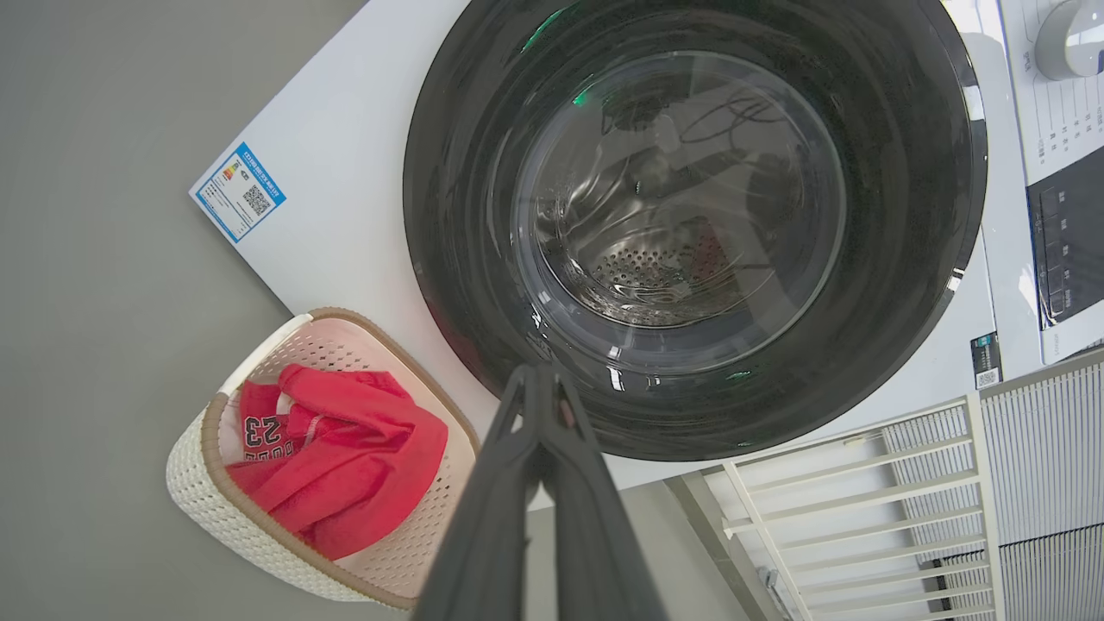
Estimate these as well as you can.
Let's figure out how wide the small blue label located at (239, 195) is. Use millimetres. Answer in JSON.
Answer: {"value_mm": 67}
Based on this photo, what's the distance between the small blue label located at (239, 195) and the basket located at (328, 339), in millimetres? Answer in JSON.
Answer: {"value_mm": 179}
